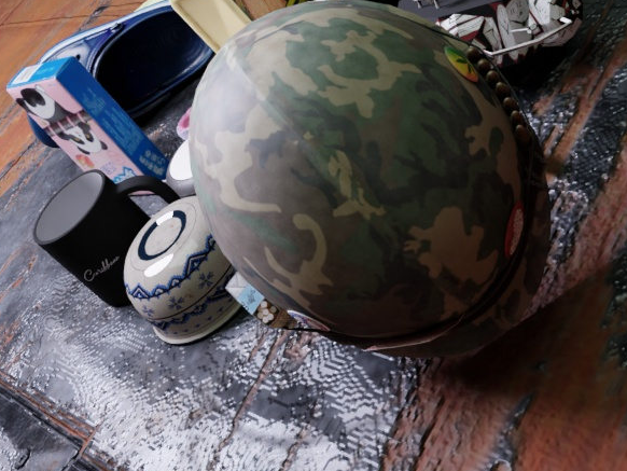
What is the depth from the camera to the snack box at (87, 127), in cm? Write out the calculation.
Opposite edges: (46, 61), (158, 178)
Actual span parallel to the image plane ≈ 15.1 cm
Apparent span = √((158 - 46)² + (178 - 61)²) = 162 px
Focal length ≈ 990 px
Depth = focal length × actual span / apparent span = 990 × 15.1 / 162 = 92.3 cm
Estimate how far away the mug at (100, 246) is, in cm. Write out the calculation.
Opposite edges: (160, 179), (103, 301)
Actual span parallel to the image plane ≈ 11.2 cm
Apparent span = √((160 - 103)² + (301 - 179)²) = 135 px
Depth = focal length × actual span / apparent span = 990 × 11.2 / 135 = 82.1 cm
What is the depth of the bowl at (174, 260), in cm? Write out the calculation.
Opposite edges: (150, 217), (210, 334)
Actual span parallel to the image plane ≈ 10.0 cm
Apparent span = √((210 - 150)² + (334 - 217)²) = 131 px
Depth = focal length × actual span / apparent span = 990 × 10.0 / 131 = 75.6 cm
